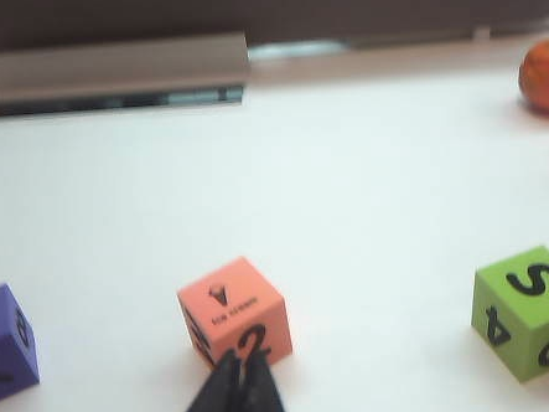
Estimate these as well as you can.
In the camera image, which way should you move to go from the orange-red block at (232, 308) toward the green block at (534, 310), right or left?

right

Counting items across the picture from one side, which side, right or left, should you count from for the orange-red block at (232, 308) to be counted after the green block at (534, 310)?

right

